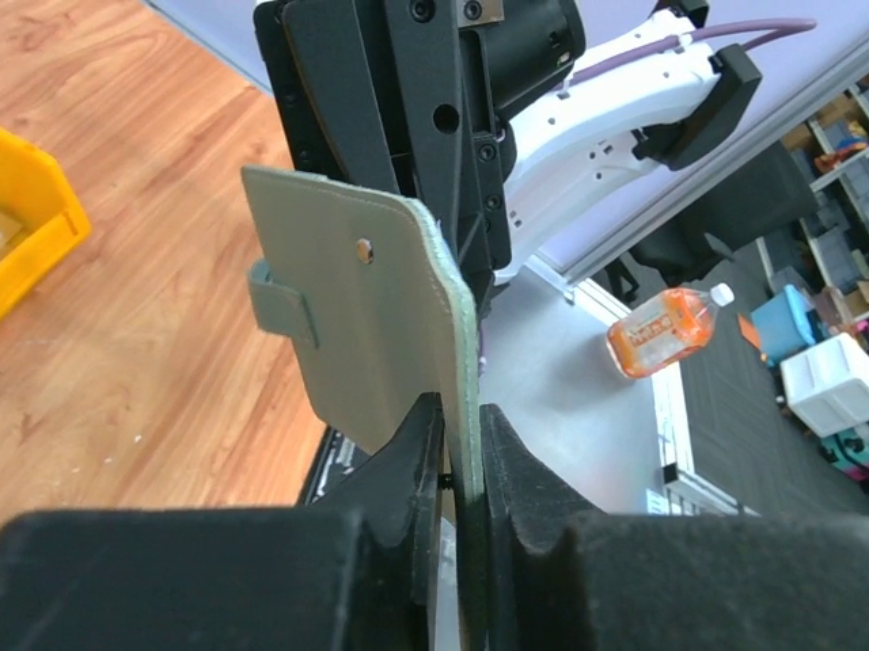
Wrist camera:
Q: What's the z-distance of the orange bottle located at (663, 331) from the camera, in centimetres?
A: 88.7 centimetres from the camera.
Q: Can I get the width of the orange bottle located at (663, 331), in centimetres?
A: About 10.0 centimetres across.
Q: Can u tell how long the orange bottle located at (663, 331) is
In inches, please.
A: Looks like 7.9 inches.
